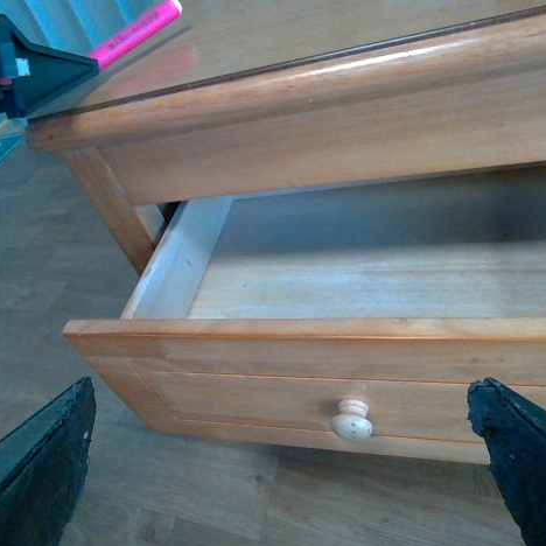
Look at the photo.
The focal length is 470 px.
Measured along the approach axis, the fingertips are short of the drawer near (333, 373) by 13cm.
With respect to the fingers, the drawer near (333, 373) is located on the right.
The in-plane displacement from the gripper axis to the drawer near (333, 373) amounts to 4cm right and 11cm down.
